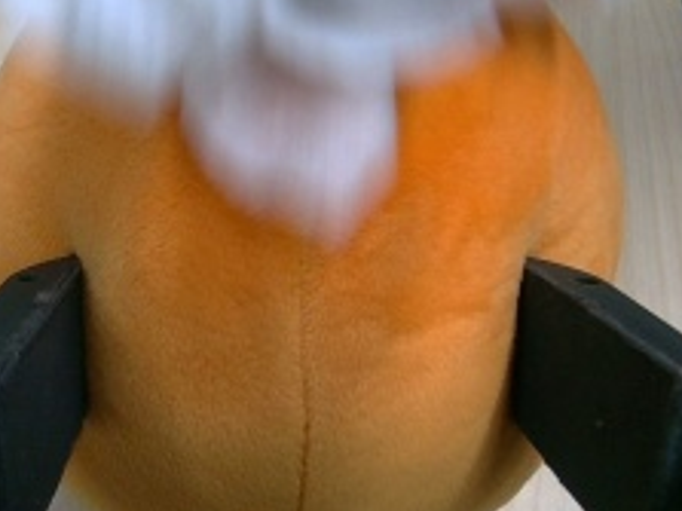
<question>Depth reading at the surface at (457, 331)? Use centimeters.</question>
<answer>8.1</answer>
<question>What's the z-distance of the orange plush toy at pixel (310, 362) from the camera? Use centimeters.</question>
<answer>7.4</answer>
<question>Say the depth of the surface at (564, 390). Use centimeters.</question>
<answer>8.5</answer>
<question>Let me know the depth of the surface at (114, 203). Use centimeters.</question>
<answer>7.8</answer>
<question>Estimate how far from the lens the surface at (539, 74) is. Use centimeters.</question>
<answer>9.2</answer>
